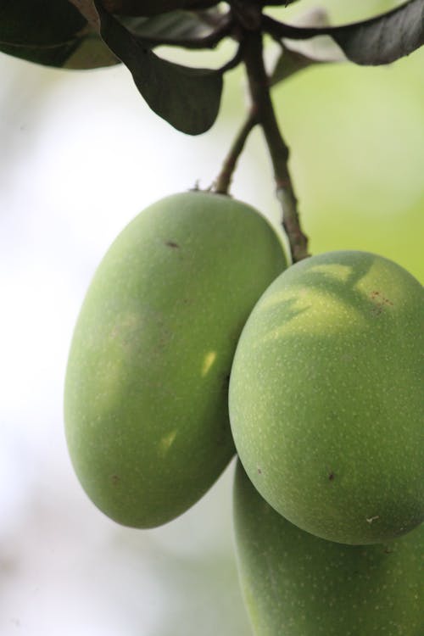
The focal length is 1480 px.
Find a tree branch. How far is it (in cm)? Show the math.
Position in the image: (273, 142)
Endpoints: (248, 32), (300, 259)
Apparent size = √((300 - 248)² + (259 - 32)²) = 233 px
Physical size ≈ 8.2 cm
Distance from the camera = focal length · physical size / apparent size = 1480 · 8.2 / 233 = 52.1 cm
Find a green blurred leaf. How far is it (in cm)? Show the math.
Position in the image: (306, 48)
Endpoints: (271, 83), (329, 23)
Apparent size = √((329 - 271)² + (83 - 23)²) = 83 px
Physical size ≈ 3.1 cm
Distance from the camera = focal length · physical size / apparent size = 1480 · 3.1 / 83 = 55.3 cm
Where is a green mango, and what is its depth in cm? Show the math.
Position in the image: (164, 354)
Endpoints: (115, 520), (209, 194)
Apparent size = √((209 - 115)² + (520 - 194)²) = 339 px
Physical size ≈ 10.8 cm
Distance from the camera = focal length · physical size / apparent size = 1480 · 10.8 / 339 = 47.2 cm
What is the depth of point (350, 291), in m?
0.442
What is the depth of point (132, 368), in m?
0.465
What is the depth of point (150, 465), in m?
0.463
